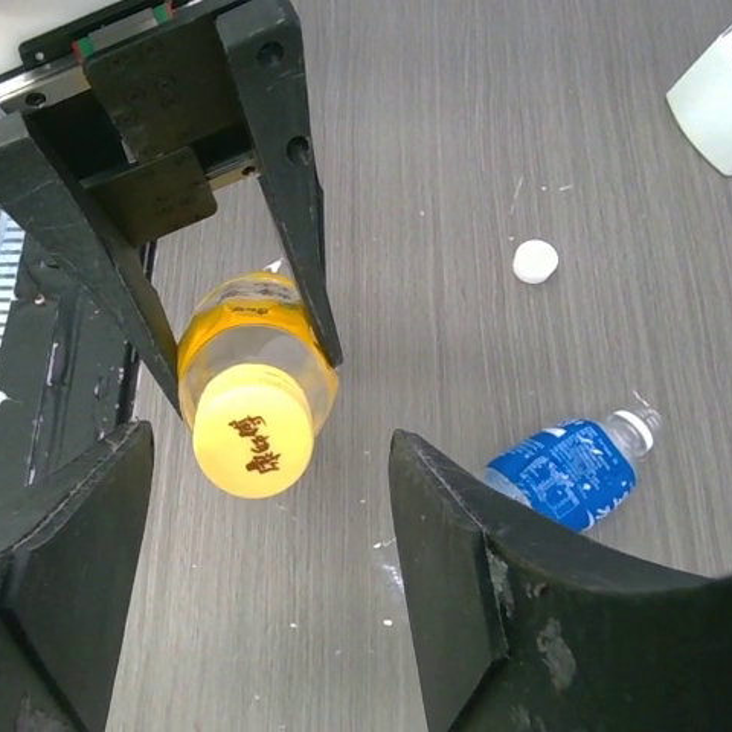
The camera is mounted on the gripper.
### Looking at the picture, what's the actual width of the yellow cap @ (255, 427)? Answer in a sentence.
The physical width of the yellow cap @ (255, 427) comes out to 0.029 meters.

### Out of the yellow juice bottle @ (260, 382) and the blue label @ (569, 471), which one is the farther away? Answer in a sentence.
Comparing the yellow juice bottle @ (260, 382) with the blue label @ (569, 471), the object at greater depth is the blue label.

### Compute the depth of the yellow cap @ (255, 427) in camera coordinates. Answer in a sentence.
The range from the camera to the yellow cap @ (255, 427) is 0.159 meters.

